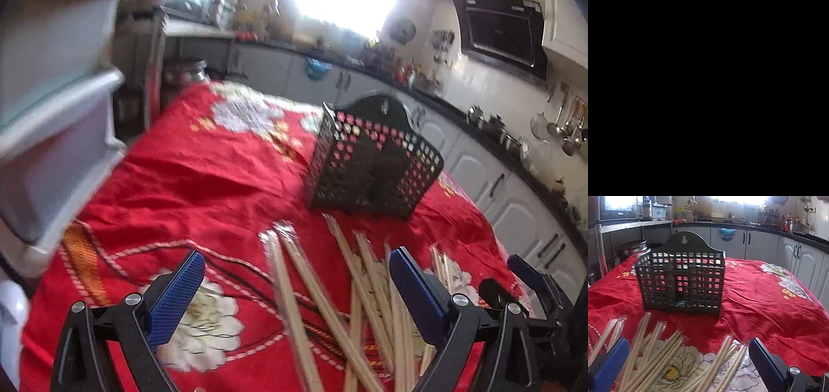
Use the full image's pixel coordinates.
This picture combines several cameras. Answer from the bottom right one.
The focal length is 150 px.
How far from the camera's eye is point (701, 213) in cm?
189.6

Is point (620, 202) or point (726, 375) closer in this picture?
point (726, 375)

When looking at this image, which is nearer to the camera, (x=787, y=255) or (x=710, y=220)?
(x=787, y=255)

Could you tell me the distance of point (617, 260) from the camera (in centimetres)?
86.2

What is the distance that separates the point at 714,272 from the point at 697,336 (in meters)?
0.117

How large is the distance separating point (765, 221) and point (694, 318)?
6.794ft

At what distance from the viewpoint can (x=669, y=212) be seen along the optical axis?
168.4 cm

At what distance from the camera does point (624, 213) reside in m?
0.635

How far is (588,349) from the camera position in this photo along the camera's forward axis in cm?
18.5

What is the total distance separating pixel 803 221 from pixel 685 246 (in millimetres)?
1990

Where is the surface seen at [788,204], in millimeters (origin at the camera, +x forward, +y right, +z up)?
(1717, 1296, 1369)

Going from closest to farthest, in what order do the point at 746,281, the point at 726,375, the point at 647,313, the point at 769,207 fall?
the point at 726,375
the point at 647,313
the point at 746,281
the point at 769,207

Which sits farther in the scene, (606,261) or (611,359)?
(606,261)

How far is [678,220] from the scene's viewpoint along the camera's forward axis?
1471 mm

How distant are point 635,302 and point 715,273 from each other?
205 millimetres

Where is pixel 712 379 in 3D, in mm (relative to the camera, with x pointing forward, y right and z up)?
(178, 9, -117)

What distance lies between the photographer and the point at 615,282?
0.435m

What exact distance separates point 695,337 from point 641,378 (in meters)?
0.114

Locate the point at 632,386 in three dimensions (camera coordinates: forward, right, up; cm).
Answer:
(14.6, -9.5, -12.2)

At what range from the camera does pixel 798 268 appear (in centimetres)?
119.1

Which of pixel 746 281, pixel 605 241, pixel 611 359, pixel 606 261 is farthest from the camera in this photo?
pixel 605 241

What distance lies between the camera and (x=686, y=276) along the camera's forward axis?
269 millimetres

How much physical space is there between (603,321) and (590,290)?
19.7 centimetres
